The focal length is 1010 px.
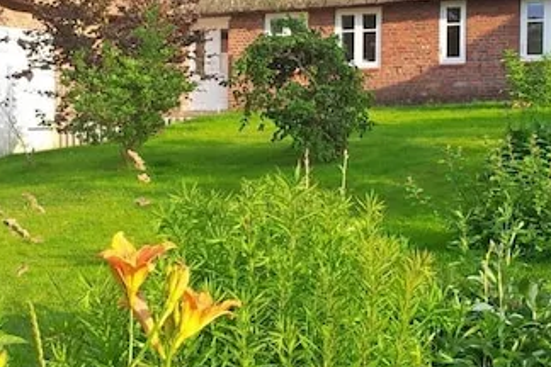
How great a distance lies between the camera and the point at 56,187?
11.6 metres

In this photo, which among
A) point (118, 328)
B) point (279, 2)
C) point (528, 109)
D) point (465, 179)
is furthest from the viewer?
point (279, 2)

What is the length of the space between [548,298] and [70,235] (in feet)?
16.1

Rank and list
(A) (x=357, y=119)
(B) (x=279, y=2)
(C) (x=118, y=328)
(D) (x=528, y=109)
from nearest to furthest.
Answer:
1. (C) (x=118, y=328)
2. (A) (x=357, y=119)
3. (D) (x=528, y=109)
4. (B) (x=279, y=2)

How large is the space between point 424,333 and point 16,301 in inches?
127

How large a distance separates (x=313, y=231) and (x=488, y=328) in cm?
101

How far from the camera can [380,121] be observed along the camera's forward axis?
17.0 meters

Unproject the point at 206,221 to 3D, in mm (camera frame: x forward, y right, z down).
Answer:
(3958, -271, 148)

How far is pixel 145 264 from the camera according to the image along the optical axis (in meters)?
1.67

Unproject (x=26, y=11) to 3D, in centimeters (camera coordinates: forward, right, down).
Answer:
(2206, -558, -385)

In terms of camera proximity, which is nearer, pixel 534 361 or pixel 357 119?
pixel 534 361

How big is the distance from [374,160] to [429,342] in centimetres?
784

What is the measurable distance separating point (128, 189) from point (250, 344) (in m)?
8.03

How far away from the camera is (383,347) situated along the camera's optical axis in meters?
3.27

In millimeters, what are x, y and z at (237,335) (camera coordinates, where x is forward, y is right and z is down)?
(3090, -117, 457)

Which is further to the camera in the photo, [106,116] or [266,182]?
[106,116]

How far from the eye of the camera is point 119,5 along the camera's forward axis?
16.1 metres

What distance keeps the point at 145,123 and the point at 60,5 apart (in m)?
4.47

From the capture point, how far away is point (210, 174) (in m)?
11.5

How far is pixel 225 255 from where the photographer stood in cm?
367

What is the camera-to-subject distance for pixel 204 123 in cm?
1856

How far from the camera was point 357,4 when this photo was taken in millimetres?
22205

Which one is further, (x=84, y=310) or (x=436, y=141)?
(x=436, y=141)
